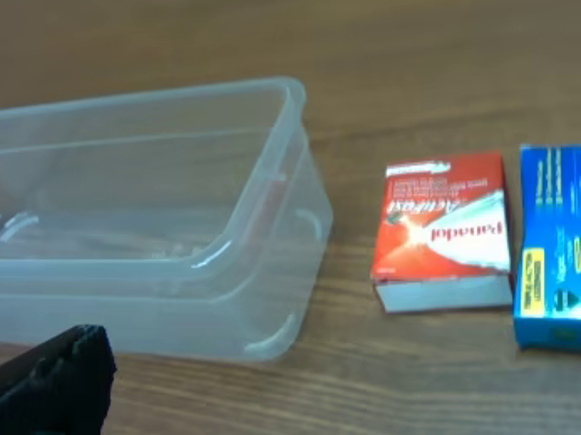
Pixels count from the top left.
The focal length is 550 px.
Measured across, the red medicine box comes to 6.7 cm.
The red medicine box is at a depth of 27.5 cm.
